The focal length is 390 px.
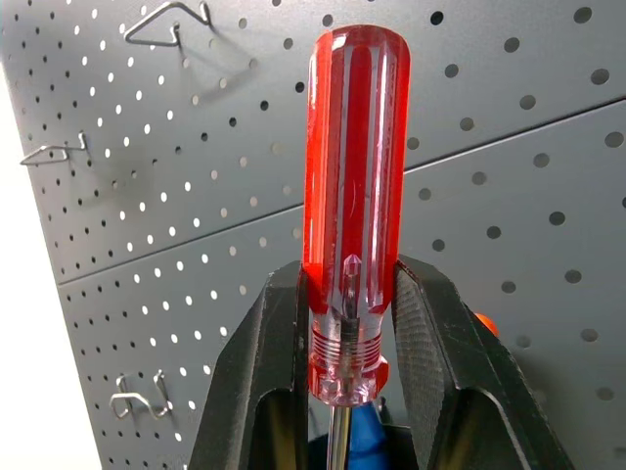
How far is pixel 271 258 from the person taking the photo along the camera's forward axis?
249 mm

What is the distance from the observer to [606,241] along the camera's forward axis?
0.162m

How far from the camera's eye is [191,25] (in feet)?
0.861

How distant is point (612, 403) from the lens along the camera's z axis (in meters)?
0.170

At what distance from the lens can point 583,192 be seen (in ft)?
0.538

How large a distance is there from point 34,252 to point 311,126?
42.5cm

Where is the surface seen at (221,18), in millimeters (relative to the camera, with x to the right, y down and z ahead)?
(-58, -142, 249)

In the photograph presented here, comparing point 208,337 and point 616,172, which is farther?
point 208,337

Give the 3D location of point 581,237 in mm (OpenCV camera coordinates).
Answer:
(118, 0, 167)

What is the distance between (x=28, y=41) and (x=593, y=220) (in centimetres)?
47.9

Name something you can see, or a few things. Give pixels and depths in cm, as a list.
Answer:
- red screwdriver (354, 196): 9.0 cm

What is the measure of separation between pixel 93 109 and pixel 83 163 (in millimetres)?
49

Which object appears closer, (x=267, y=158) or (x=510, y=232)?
(x=510, y=232)

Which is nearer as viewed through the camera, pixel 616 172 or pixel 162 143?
pixel 616 172

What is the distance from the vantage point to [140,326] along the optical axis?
0.326 meters

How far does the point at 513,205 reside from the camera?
0.178m

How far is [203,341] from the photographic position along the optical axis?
0.287 metres

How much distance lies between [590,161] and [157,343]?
312mm
